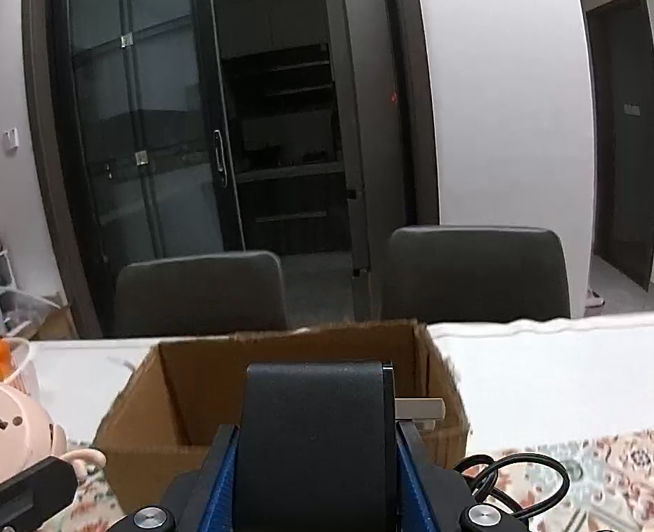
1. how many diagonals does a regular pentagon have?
a regular pentagon has five diagonals.
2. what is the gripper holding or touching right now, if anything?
can't tell, its tips are hidden
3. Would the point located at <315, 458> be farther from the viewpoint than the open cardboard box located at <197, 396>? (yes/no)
no
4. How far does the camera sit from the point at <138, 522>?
It's 7 cm away.
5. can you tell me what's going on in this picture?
a gripper is positioned in front of an open cardboard box on a cloth-covered table, with two dark chairs and a dark-framed glass door in the background.
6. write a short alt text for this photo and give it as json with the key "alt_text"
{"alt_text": "view over a black and blue gripper toward an open cardboard box on a table, with two dark chairs and a glass sliding door behind"}
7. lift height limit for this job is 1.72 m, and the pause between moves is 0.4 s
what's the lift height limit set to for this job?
the lift height limit is 1.72 m.
